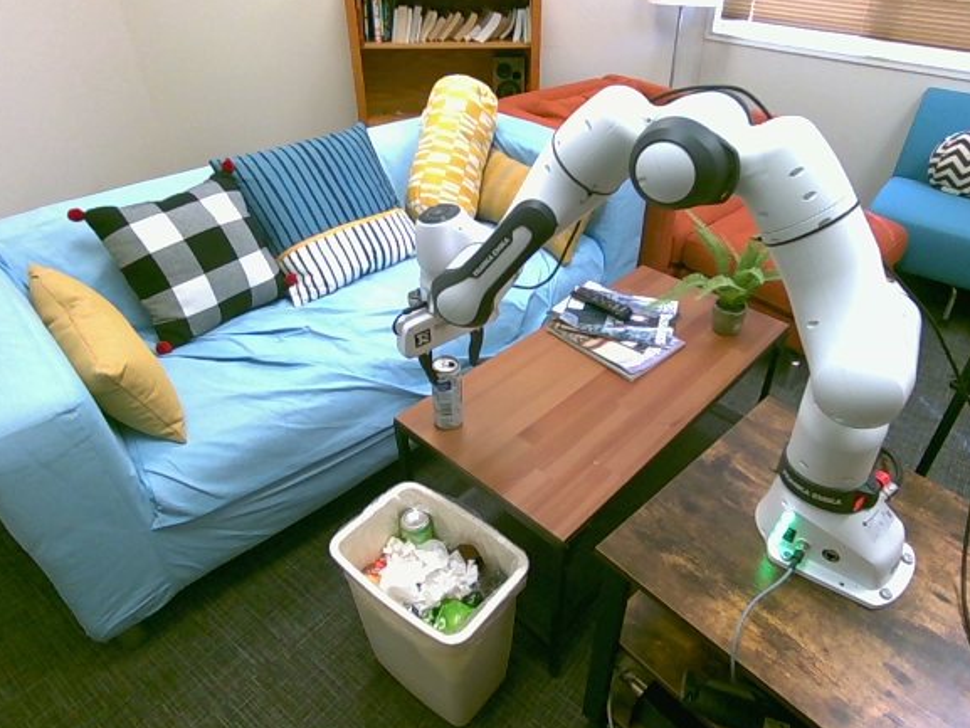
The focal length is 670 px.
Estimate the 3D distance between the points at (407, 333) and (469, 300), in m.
0.201
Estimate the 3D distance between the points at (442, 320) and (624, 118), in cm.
50.3
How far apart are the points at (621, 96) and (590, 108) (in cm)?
4.2
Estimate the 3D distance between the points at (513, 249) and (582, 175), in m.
0.137
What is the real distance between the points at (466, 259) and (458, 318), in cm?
9.0
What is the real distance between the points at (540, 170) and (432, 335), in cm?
39.7
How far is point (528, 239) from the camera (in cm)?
89.7
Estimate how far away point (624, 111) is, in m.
0.796
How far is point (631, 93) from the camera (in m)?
0.805
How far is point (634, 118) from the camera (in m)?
0.796
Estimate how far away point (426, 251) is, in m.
1.051
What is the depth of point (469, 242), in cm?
104.4
